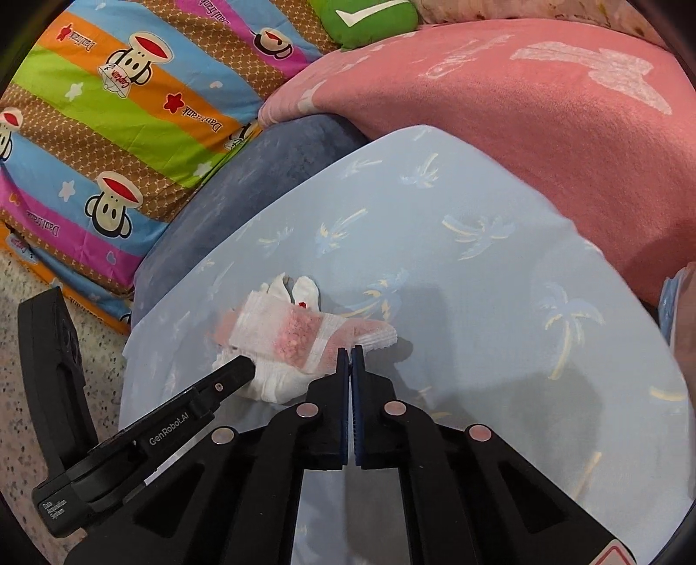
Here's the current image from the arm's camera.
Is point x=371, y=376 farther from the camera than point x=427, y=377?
No.
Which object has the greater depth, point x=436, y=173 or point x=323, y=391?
Point x=436, y=173.
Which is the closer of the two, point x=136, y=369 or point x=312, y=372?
Point x=312, y=372.
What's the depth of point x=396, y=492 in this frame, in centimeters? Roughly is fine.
11 cm.
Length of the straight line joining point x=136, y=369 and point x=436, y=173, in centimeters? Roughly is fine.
52 cm.
